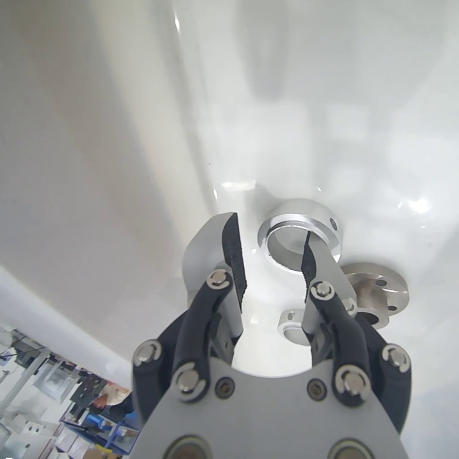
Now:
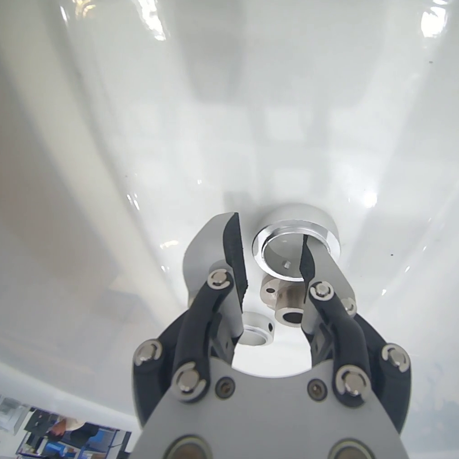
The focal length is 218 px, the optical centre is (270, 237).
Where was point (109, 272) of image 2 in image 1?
[176, 258]
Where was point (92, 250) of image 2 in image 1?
[165, 235]
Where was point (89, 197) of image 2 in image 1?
[169, 184]
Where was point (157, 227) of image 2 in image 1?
hidden
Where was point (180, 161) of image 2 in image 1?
[265, 147]
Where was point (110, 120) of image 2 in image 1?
[202, 106]
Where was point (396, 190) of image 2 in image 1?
out of view
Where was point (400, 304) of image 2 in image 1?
out of view
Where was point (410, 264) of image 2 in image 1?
out of view
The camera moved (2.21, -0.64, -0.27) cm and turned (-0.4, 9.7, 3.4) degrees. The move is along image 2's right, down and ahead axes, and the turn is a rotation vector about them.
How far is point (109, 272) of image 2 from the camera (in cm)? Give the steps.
Match in image 1: (176, 258)
Lens distortion: too large to triangulate
Estimated depth ≈ 17.3 cm
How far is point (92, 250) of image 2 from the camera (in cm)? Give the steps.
Match in image 1: (165, 235)
Lens distortion: too large to triangulate
Estimated depth ≈ 15.4 cm
